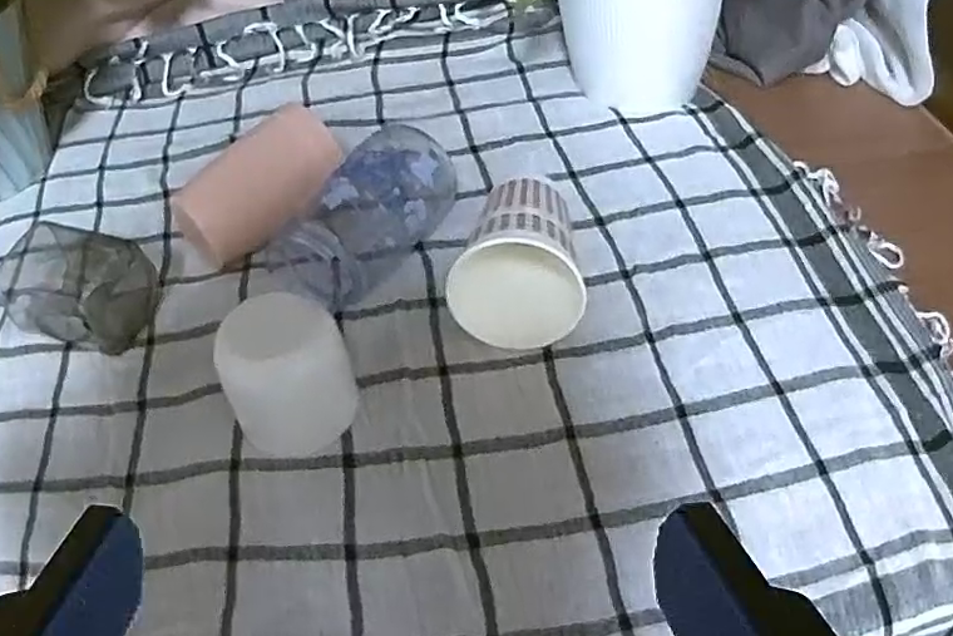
If the pink cup near 257,186 and the paper cup near 518,267 traded places in a tray, with the paper cup near 518,267 moving to where the pink cup near 257,186 is, which way in the image would the paper cup near 518,267 move, left or right? -> Left
From the viewpoint of someone standing in front of the camera but facing toward the lens, on which side, right or left, does the pink cup near 257,186 sit relative to the paper cup near 518,267? -> Right
Does a rightward nudge carry the frosted white cup near 284,370 away from the centre or toward the centre of the image? -> Toward the centre
If the image is revealed gradually from the bottom up, which of the pink cup near 257,186 or the frosted white cup near 284,370 appears last? -> The pink cup
